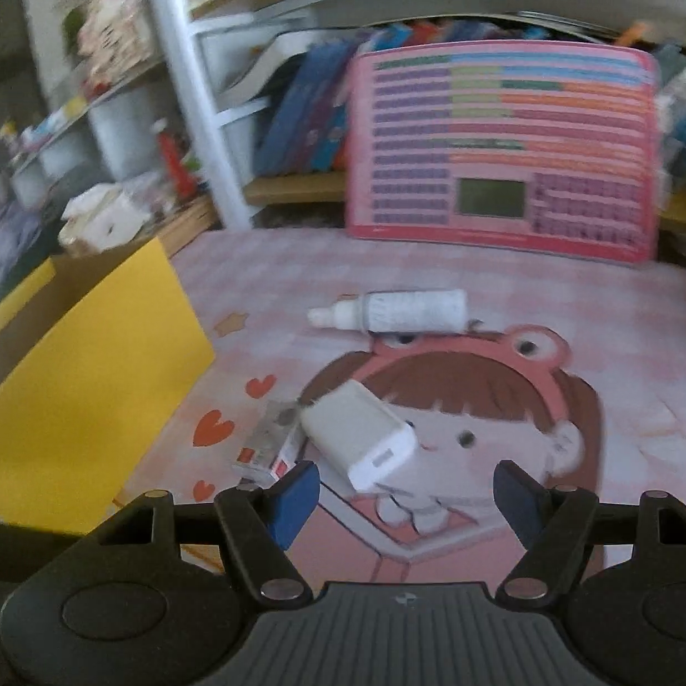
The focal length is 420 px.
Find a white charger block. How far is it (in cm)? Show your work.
Position in the image: (356, 432)
Edge pixels: (322, 396), (394, 470)
Size in pixels = √((394 - 322)² + (470 - 396)²) = 103 px
Physical size ≈ 5.9 cm
Depth = focal length · physical size / size in pixels = 420 · 5.9 / 103 = 24.1 cm
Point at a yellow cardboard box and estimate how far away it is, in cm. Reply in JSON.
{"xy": [88, 357], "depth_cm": 21.0}
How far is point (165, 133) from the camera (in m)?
0.496
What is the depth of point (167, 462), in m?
0.254
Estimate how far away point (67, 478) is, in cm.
19.7
